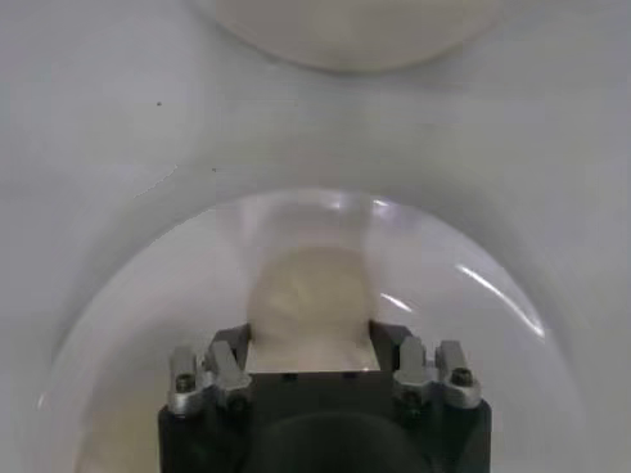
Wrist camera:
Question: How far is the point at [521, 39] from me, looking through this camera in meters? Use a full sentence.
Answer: From the look of it, the point at [521, 39] is 0.336 m from the camera.

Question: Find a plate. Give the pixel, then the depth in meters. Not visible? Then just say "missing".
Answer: [133, 309], 0.253 m

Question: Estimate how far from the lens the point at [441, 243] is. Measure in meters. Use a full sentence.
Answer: The depth of the point at [441, 243] is 0.278 m.

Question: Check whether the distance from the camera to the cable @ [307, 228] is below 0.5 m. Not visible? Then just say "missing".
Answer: missing

